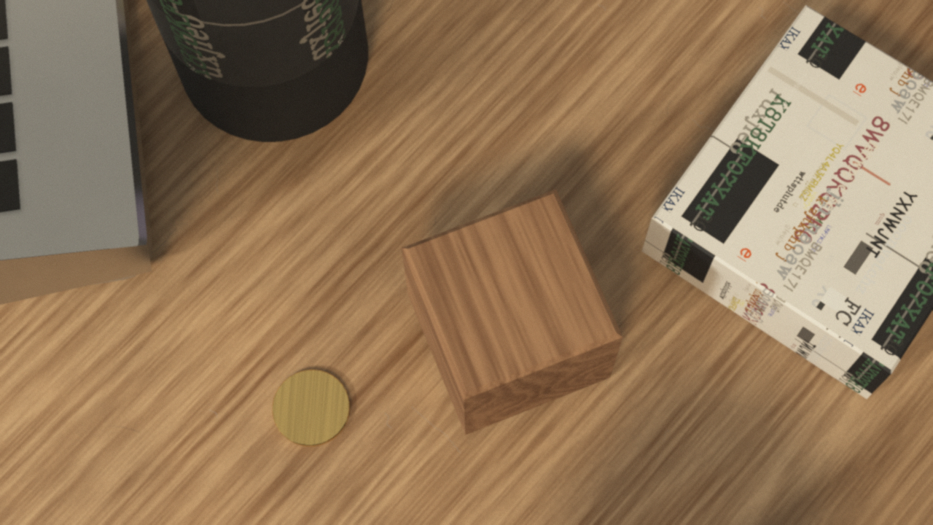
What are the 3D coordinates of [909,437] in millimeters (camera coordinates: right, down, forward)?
(128, 51, 448)

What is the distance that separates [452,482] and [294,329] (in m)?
0.07

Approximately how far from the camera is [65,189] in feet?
1.51

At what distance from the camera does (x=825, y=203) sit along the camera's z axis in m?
0.44

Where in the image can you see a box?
(816, 204)

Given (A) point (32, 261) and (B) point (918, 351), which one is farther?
(B) point (918, 351)

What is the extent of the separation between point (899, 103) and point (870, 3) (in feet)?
0.19

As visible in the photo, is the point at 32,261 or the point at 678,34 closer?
the point at 32,261

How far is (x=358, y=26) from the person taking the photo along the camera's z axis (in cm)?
45.8

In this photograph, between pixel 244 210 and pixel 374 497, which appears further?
pixel 244 210

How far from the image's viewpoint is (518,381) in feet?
1.35

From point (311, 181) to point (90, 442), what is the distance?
0.334 ft

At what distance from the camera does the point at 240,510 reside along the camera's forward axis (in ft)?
1.45

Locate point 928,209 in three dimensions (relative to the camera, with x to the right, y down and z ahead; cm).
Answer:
(13.1, -1.5, 43.8)

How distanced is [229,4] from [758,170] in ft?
0.51

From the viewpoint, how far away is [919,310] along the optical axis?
42.9 centimetres

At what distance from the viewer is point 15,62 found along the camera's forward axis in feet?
1.56

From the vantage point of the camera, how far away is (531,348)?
410 mm
